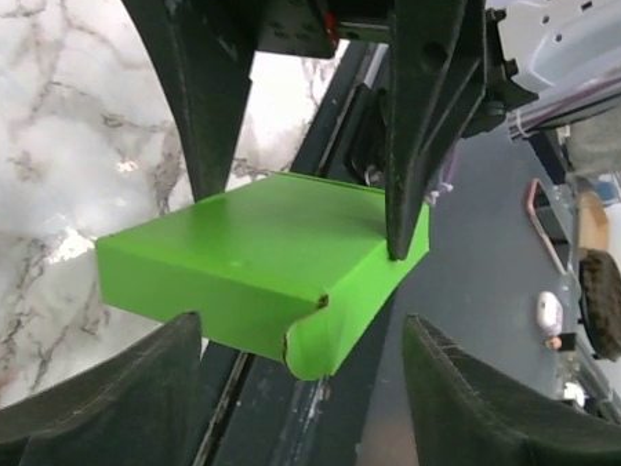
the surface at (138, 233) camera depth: 7.3 in
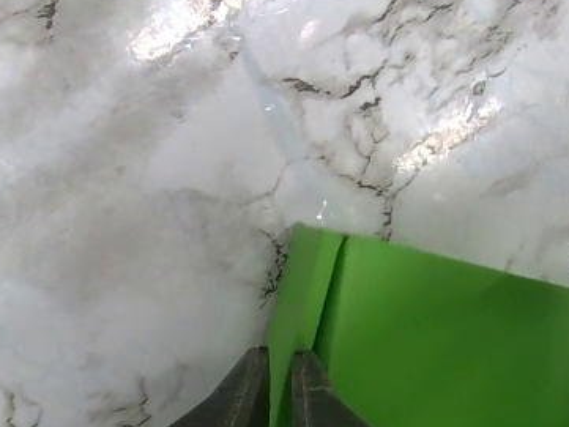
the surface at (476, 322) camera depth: 6.4 in
